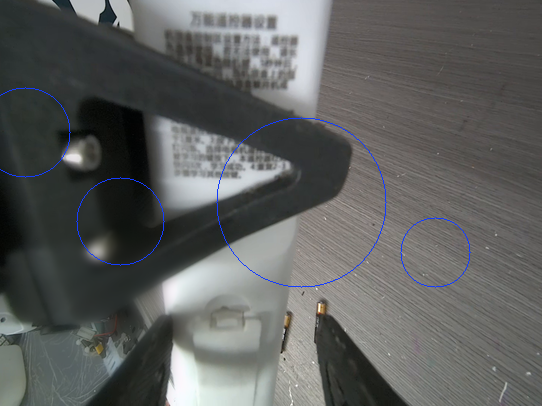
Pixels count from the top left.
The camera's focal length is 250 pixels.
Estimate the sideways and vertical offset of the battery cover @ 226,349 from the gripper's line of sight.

Left: 0.007 meters, down: 0.006 meters

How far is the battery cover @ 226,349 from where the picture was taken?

~0.093 meters

